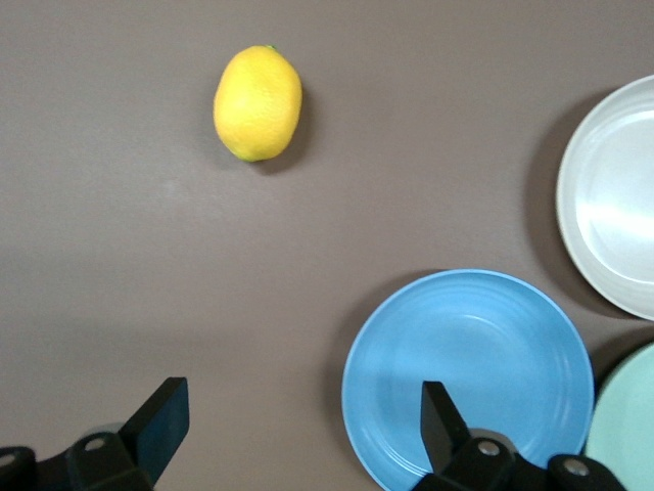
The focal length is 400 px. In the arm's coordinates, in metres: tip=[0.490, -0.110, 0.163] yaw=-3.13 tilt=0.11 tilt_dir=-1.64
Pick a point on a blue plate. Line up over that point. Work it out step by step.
Blue plate: pixel (471, 378)
Going straight down, the gripper lands at: (316, 329)
Offset right in the picture ≈ 0.128 m
Offset up in the picture ≈ -0.042 m
Picture right, in the arm's axes = (cos(yaw), sin(yaw)) = (cos(-3.13), sin(-3.13)) = (-1.000, -0.012)
Picture up, in the arm's axes = (-sin(yaw), cos(yaw)) = (0.012, -1.000)
Move = offset right × picture right + offset up × picture up = 0.128 × (-1.000, -0.012) + (-0.042) × (0.012, -1.000) = (-0.129, 0.040) m
New position = tip + move = (0.490, -0.110) + (-0.129, 0.040) = (0.361, -0.070) m
Distance to move = √((-0.129)² + 0.040²) = 0.135 m
Lined up already (within 0.02 m)? 0.135 ≥ 0.02, so no
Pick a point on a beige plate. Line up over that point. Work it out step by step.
Beige plate: pixel (613, 205)
Going straight down, the gripper lands at: (316, 329)
Offset right in the picture ≈ 0.244 m
Offset up in the picture ≈ 0.099 m
Picture right, in the arm's axes = (cos(yaw), sin(yaw)) = (cos(-3.13), sin(-3.13)) = (-1.000, -0.012)
Picture up, in the arm's axes = (-sin(yaw), cos(yaw)) = (0.012, -1.000)
Move = offset right × picture right + offset up × picture up = 0.244 × (-1.000, -0.012) + 0.099 × (0.012, -1.000) = (-0.243, -0.102) m
New position = tip + move = (0.490, -0.110) + (-0.243, -0.102) = (0.247, -0.212) m
Distance to move = √((-0.243)² + (-0.102)²) = 0.264 m
Lined up already (within 0.02 m)? 0.264 ≥ 0.02, so no
